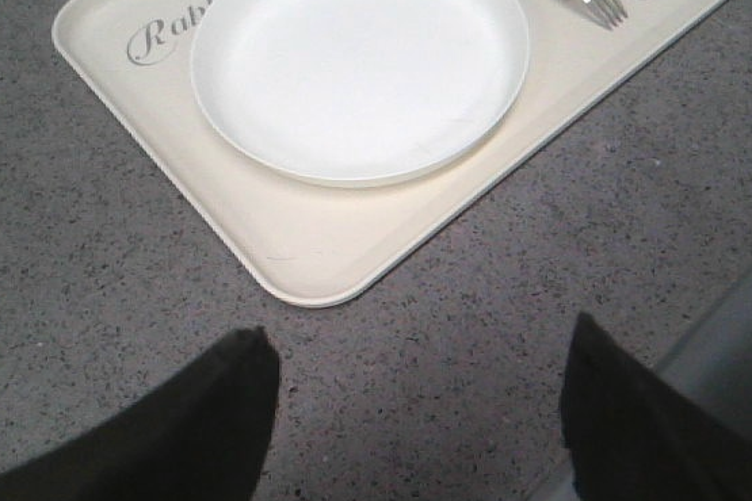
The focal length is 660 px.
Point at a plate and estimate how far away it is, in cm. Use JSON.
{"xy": [359, 56], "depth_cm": 38.1}
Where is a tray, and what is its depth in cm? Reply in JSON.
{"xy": [315, 243], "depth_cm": 32.3}
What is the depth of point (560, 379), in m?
0.287
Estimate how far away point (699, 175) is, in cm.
33.8
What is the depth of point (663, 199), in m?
0.331
